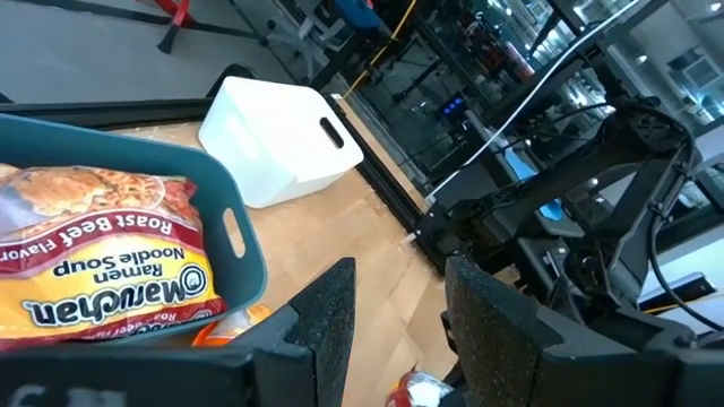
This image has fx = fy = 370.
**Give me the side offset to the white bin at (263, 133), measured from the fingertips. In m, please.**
left 0.122 metres

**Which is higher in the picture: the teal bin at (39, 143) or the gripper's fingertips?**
the teal bin at (39, 143)

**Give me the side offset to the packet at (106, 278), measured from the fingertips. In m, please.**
left 0.157 metres

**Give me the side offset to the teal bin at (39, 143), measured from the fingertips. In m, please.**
left 0.218 metres

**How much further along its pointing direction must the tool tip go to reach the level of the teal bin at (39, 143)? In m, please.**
approximately 0.133 metres

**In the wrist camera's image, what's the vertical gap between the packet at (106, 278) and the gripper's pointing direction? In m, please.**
down 0.053 metres

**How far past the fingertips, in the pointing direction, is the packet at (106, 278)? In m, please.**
approximately 0.083 metres

